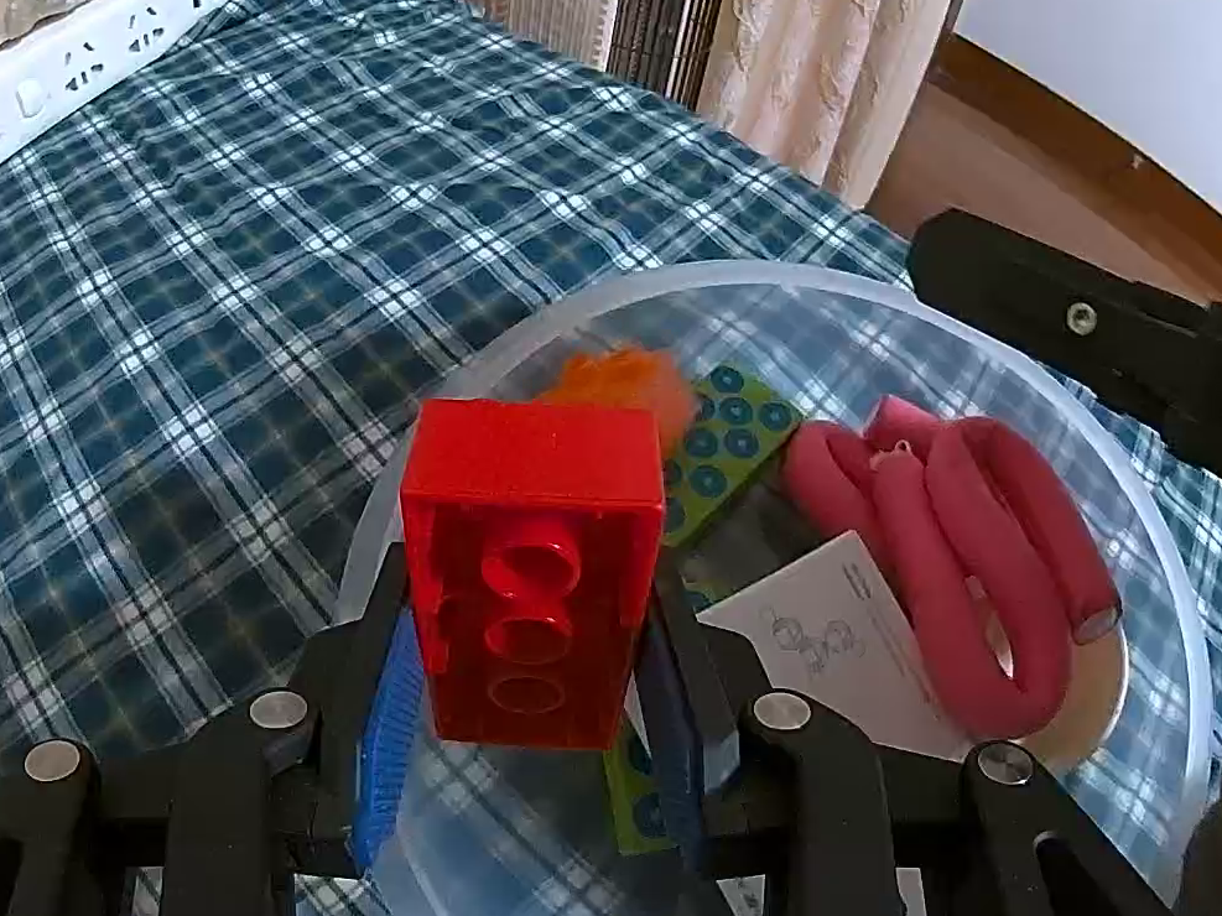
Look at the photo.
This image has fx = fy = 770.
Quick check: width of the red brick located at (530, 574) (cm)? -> 3.2 cm
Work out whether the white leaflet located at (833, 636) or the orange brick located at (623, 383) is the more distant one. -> the orange brick
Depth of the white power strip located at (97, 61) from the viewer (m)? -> 0.315 m
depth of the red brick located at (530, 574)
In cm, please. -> 9.6 cm
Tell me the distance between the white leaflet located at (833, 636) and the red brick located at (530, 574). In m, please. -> 0.083 m
